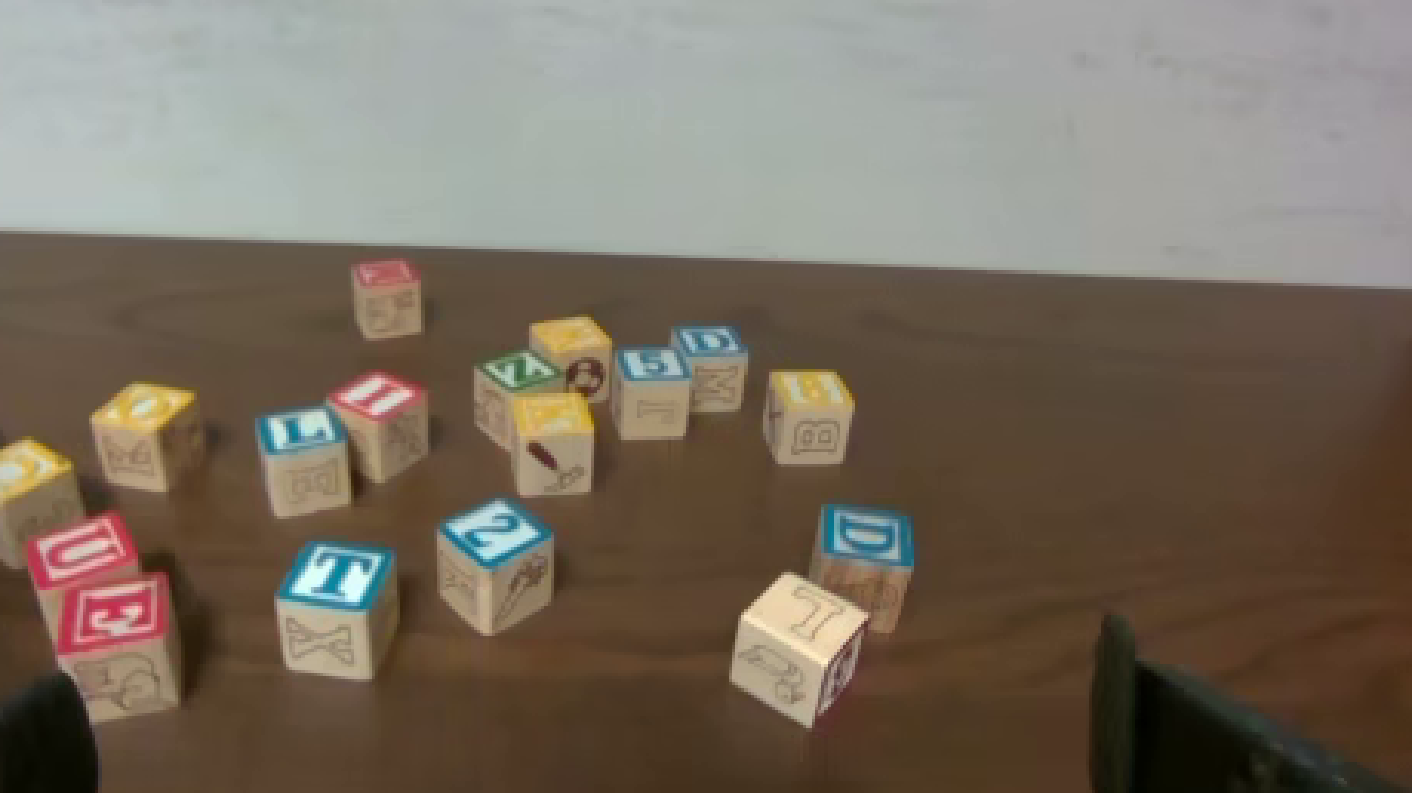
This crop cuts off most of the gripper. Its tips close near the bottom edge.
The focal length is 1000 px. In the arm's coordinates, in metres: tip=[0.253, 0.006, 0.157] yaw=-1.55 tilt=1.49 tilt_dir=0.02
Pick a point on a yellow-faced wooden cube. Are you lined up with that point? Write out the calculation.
Yellow-faced wooden cube: pixel (16, 484)
Where the gripper would land if it went straight down: below the image
Offset right in the image ≈ -0.198 m
Offset up in the image ≈ 0.221 m
Image right, in the arm's axes = (cos(yaw), sin(yaw)) = (cos(-1.55), sin(-1.55)) = (0.021, -1.000)
Image up, in the arm's axes = (-sin(yaw), cos(yaw)) = (1.000, 0.021)
Move = offset right × image right + offset up × image up = -0.198 × (0.021, -1.000) + 0.221 × (1.000, 0.021) = (0.217, 0.203) m
Target = tip + move = (0.253, 0.006) + (0.217, 0.203) = (0.470, 0.209) m
Distance to move = √(0.217² + 0.203²) = 0.297 m
Lined up (within 0.02 m)? 0.297 ≥ 0.02, so no
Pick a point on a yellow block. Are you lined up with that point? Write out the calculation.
Yellow block: pixel (549, 416)
Where the gripper would land if it went straight down: below the image
Offset right in the image ≈ -0.015 m
Offset up in the image ≈ 0.281 m
Image right, in the arm's axes = (cos(yaw), sin(yaw)) = (cos(-1.55), sin(-1.55)) = (0.021, -1.000)
Image up, in the arm's axes = (-sin(yaw), cos(yaw)) = (1.000, 0.021)
Move = offset right × image right + offset up × image up = -0.015 × (0.021, -1.000) + 0.281 × (1.000, 0.021) = (0.281, 0.021) m
Target = tip + move = (0.253, 0.006) + (0.281, 0.021) = (0.534, 0.027) m
Distance to move = √(0.281² + 0.021²) = 0.282 m
Lined up (within 0.02 m)? 0.282 ≥ 0.02, so no
